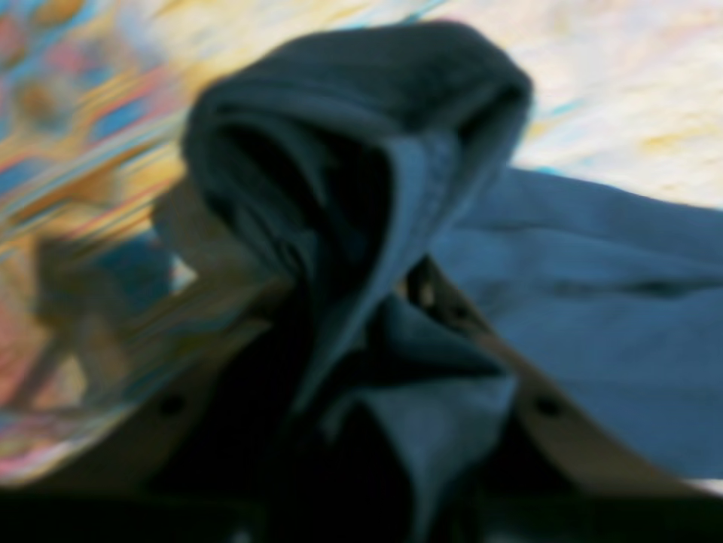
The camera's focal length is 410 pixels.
* **deeper of pixel (169, 65) and pixel (650, 134):** pixel (650, 134)
* **d(pixel (623, 202), pixel (650, 134)) (millimeters):** 42
* **pixel (634, 245) depth value (millimeters):** 202
